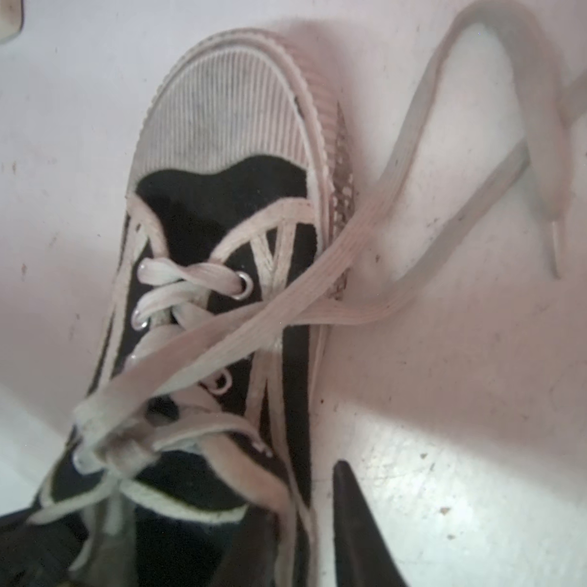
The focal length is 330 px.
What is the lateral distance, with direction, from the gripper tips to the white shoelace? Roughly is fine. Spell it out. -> Thirty-nine millimetres to the left.
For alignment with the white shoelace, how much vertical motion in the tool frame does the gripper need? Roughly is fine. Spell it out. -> Twenty-nine millimetres up.
